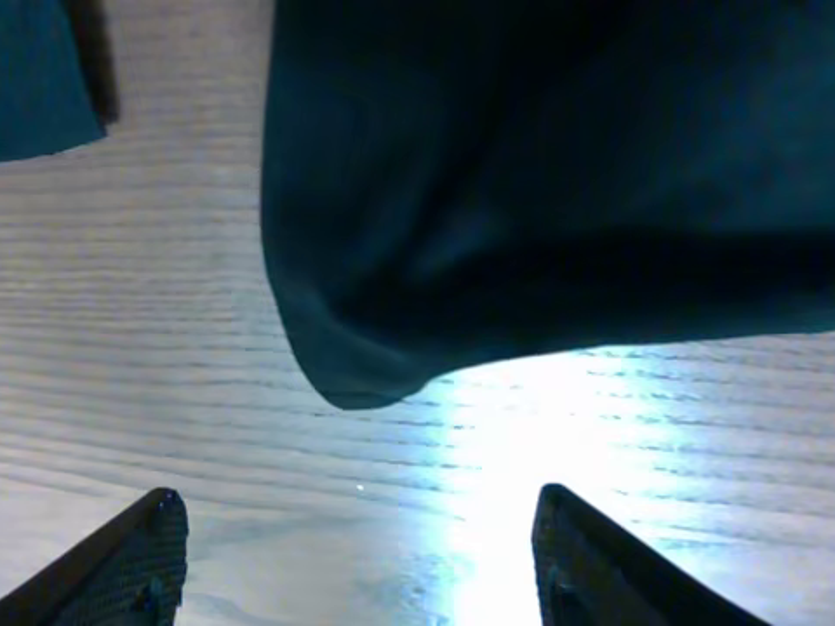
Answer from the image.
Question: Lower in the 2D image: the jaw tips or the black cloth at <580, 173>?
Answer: The jaw tips.

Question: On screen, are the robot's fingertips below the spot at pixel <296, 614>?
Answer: Nope.

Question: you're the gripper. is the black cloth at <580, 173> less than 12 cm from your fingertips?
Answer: Yep.

